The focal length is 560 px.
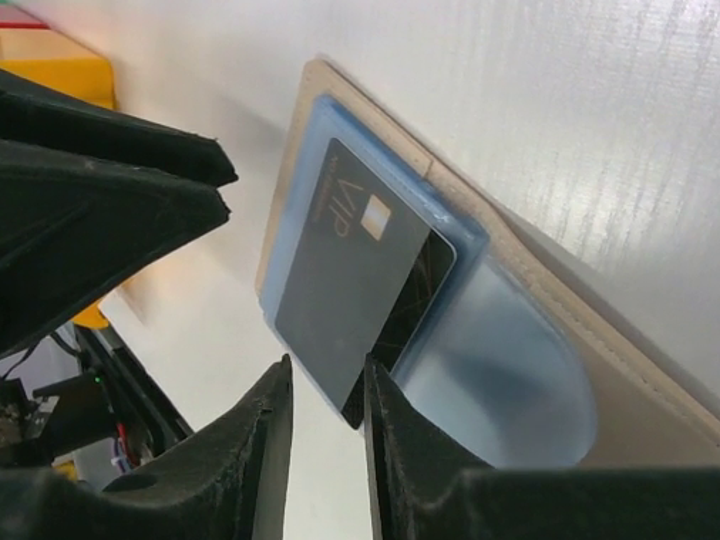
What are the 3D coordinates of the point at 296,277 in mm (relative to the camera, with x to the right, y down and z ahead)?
(-23, 3, 199)

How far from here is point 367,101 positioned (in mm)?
163

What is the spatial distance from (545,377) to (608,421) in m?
0.017

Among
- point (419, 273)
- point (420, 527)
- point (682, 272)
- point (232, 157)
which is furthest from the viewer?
point (232, 157)

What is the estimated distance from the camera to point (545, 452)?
13.9 centimetres

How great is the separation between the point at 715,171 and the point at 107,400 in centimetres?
48.6

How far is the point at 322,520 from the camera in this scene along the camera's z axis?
251 mm

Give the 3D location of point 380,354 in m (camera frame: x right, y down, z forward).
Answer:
(0.006, 0.026, 0.171)

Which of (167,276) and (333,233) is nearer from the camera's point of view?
(333,233)

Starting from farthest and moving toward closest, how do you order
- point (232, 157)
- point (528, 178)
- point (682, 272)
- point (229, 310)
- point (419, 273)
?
point (229, 310), point (232, 157), point (419, 273), point (528, 178), point (682, 272)

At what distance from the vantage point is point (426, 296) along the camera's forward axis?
0.151m

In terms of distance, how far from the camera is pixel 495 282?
0.137 metres

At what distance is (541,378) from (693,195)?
0.053 meters

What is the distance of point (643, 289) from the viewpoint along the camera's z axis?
0.376ft

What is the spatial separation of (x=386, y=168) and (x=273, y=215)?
0.077 m

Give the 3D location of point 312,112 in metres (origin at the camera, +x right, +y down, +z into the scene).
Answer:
(-0.015, -0.049, 0.176)

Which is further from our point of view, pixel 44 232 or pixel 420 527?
pixel 44 232

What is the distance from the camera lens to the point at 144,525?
0.143ft

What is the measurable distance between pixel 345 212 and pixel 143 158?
0.063m

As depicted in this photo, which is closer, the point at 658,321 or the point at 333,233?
the point at 658,321

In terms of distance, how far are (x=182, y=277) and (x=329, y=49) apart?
17.9cm

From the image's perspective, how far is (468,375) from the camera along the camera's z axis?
0.488 feet

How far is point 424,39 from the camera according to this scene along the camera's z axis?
0.144 m
